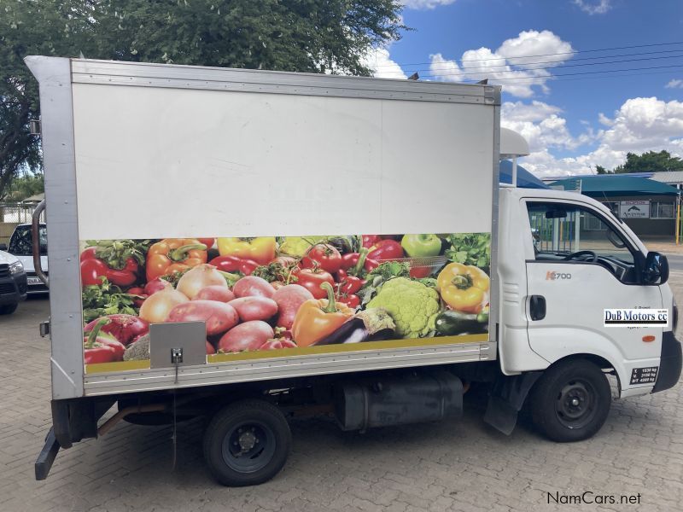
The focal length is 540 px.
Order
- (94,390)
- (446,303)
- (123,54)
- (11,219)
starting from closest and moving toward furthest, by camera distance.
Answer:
(94,390) → (446,303) → (123,54) → (11,219)

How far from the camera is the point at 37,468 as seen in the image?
3.52m

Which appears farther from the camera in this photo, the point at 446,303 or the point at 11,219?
the point at 11,219

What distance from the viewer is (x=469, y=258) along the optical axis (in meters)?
4.26

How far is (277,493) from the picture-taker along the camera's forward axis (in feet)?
13.0

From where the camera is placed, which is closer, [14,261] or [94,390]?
[94,390]

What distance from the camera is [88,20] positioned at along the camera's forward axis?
34.8 ft

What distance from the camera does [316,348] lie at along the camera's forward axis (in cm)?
389

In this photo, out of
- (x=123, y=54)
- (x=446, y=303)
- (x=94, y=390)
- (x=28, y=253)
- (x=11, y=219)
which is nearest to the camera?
(x=94, y=390)

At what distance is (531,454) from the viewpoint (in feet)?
15.0

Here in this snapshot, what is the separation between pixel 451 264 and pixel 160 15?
7795 mm

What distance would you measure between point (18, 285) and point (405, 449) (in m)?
9.11

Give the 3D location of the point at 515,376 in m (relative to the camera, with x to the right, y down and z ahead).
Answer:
(1.50, 1.04, 4.64)

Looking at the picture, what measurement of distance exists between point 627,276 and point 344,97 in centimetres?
299

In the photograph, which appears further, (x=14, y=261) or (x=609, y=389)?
(x=14, y=261)

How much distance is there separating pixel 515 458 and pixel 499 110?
113 inches

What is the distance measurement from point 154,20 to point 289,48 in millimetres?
2408

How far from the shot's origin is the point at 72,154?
3.37 meters

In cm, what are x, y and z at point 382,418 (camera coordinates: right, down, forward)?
(33, 130, 432)

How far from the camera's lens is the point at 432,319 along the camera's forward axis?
4.17 m

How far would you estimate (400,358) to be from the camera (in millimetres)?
4125

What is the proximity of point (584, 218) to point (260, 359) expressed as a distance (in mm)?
3259

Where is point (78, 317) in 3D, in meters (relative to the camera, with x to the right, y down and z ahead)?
(-1.67, 0.39, 3.42)
